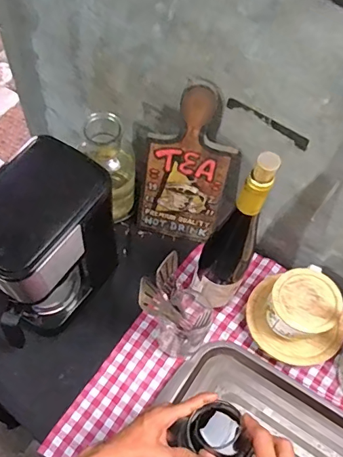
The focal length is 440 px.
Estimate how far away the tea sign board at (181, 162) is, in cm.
72.2
